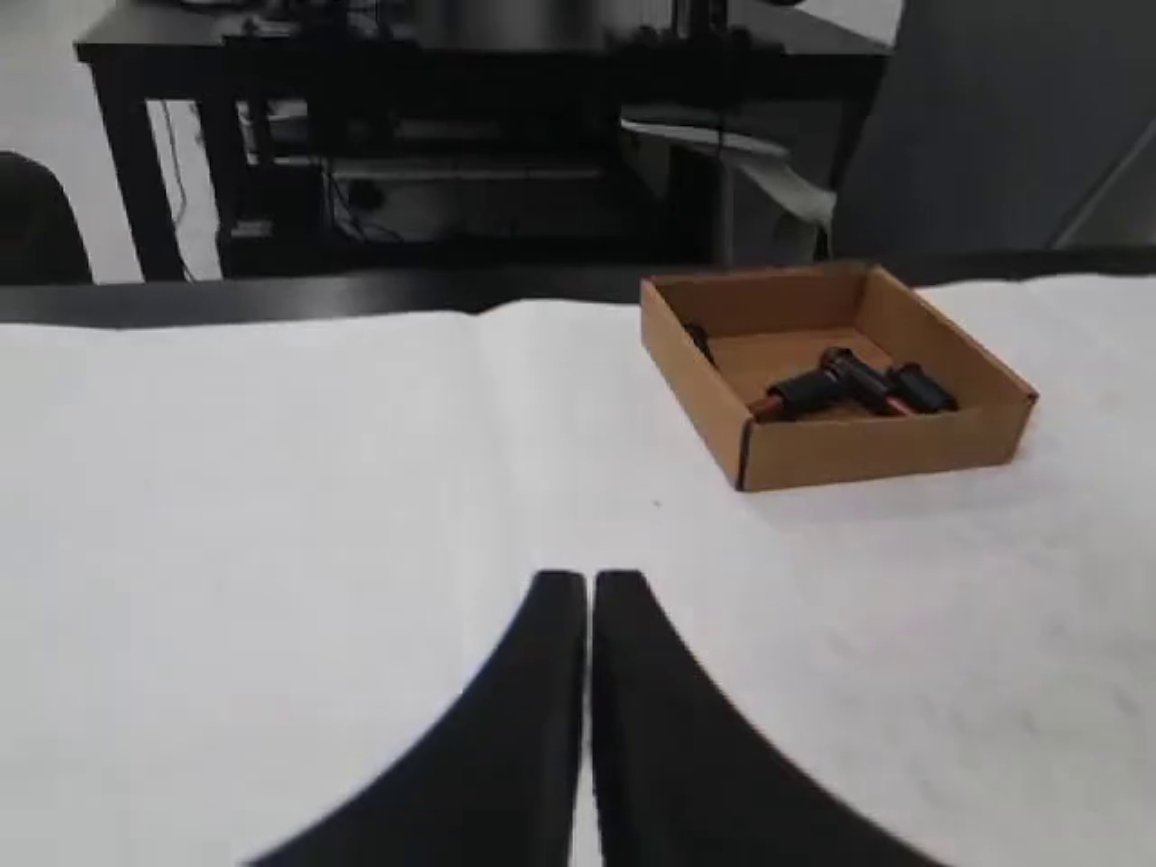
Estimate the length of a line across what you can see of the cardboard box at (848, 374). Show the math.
Real size ≈ 16.7 cm
Opposite edges: (671, 386), (1001, 364)
Size in the image = √((1001 − 671)² + (386 − 364)²) = 331 px
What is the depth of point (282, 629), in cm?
33.4
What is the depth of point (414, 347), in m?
0.52
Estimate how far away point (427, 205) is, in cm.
252.7
